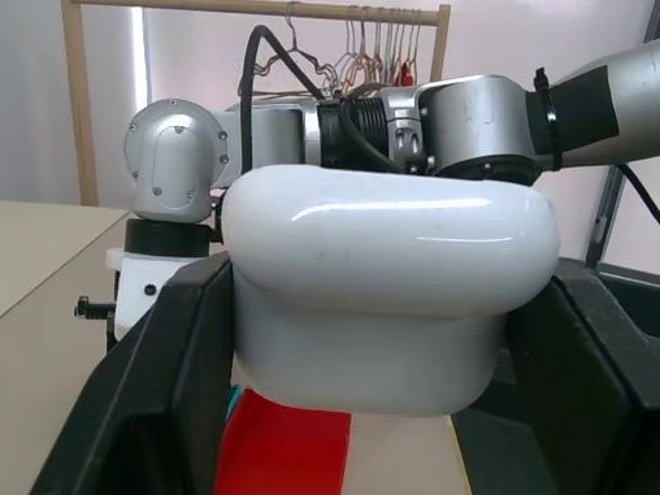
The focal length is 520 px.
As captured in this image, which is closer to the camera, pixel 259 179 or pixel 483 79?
pixel 259 179

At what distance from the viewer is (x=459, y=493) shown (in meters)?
0.306

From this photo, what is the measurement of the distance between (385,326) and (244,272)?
0.027 m

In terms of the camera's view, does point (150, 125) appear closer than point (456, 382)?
No

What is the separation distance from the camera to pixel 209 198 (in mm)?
307

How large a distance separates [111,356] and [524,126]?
29.1 cm

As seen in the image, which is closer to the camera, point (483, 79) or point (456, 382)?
point (456, 382)

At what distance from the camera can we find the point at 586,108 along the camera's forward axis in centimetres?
30.2

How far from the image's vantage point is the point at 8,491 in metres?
0.283

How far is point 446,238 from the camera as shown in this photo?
76 millimetres

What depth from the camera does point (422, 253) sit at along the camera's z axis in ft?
0.250

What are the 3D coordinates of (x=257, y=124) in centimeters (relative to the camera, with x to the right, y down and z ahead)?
(-4.4, -7.5, 30.8)

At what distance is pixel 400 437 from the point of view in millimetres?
343

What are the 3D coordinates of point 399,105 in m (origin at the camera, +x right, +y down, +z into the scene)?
(0.043, -0.087, 0.316)

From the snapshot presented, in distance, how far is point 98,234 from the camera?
0.629 meters

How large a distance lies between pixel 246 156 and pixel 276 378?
23.0 centimetres

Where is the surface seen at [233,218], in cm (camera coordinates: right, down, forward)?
(-1.5, -0.5, 8.1)

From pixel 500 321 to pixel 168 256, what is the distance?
242mm

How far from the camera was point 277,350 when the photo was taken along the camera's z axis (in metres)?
0.092

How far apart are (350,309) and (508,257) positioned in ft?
0.088

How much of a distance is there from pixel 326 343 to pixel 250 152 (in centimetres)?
23.3
